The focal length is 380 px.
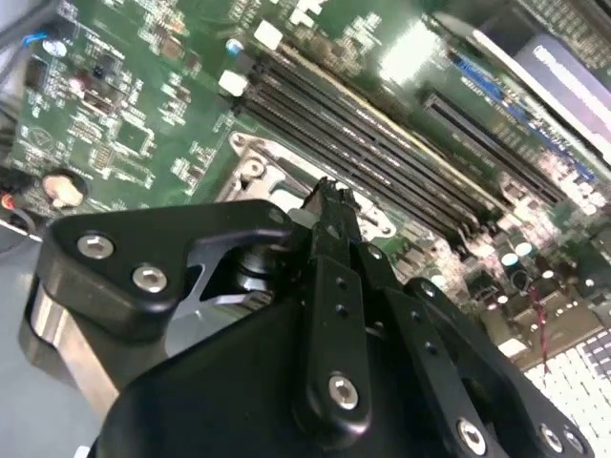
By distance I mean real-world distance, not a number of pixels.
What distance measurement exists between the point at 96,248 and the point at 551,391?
0.240m

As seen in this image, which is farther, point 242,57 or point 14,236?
point 14,236

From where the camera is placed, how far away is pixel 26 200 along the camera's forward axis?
0.214m

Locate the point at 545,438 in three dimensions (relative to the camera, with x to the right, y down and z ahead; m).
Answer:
(0.049, 0.043, 0.075)

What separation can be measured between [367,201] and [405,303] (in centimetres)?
11.1

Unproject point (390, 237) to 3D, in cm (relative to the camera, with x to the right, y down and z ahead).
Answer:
(4.9, 0.6, 21.4)

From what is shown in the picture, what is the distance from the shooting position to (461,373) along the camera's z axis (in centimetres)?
9.7

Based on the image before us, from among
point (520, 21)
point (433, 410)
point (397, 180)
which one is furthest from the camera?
point (397, 180)

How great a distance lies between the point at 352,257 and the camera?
0.120 metres

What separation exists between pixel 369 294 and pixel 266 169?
103 millimetres

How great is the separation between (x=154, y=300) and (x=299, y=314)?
32 mm

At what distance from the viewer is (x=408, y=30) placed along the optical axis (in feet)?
0.500

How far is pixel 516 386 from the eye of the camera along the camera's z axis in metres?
0.087

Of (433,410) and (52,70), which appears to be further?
(52,70)

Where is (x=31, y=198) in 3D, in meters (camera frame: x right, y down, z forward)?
(-0.155, -0.016, 0.214)

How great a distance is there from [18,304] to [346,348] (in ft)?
0.647

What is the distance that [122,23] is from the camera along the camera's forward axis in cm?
15.7

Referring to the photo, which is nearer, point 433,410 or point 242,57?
point 433,410

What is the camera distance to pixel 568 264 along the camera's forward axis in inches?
8.61

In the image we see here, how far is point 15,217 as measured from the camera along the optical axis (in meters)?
0.213

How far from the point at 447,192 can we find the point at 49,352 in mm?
176

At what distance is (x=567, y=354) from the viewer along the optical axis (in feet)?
0.689

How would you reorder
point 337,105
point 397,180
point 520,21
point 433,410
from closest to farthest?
point 433,410
point 520,21
point 337,105
point 397,180
